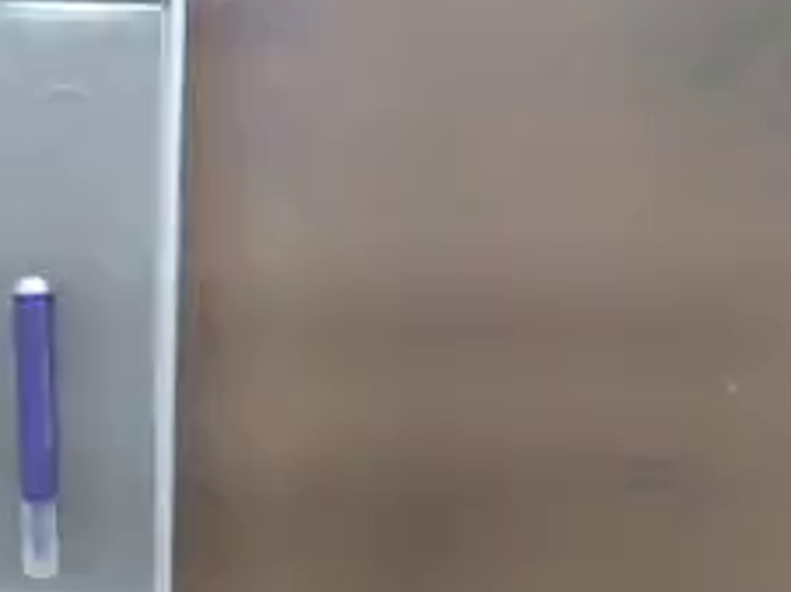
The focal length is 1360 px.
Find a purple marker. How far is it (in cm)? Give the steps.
Pixel: (33, 299)
Edges: (32, 278), (42, 575)
Size in the image = √((42 - 32)² + (575 - 278)²) = 297 px
True size ≈ 13.6 cm
Depth = focal length · true size / size in the image = 1360 · 13.6 / 297 = 62.3 cm
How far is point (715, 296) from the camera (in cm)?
58.9
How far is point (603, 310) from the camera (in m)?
0.590
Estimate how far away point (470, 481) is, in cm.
60.2
